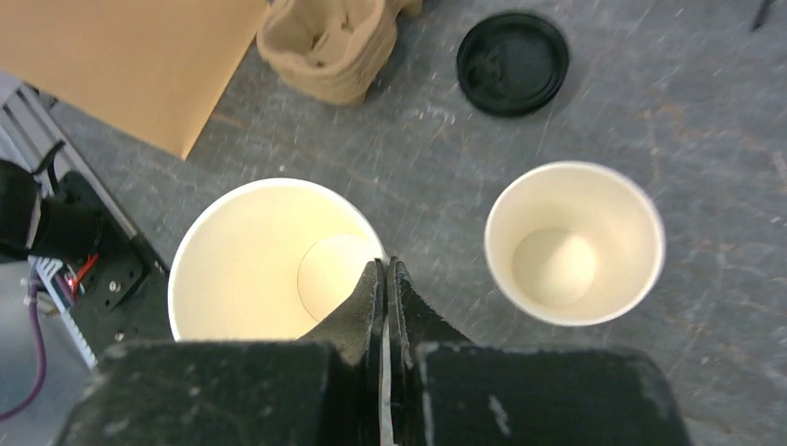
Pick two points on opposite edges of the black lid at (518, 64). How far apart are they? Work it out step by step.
Real span ≈ 9.1 cm
Edges: (458, 64), (568, 64)
Span in pixels = 568 - 458 = 110 px
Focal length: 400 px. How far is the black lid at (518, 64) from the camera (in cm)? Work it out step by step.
Distance from the camera = focal length * real span / span in pixels = 400 * 9.1 / 110 = 33.1 cm
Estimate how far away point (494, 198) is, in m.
0.344
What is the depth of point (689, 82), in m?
0.320
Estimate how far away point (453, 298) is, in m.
0.333
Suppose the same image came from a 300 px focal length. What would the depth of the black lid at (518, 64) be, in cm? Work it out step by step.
Distance from the camera = focal length * real span / span in pixels = 300 * 9.1 / 110 = 24.8 cm
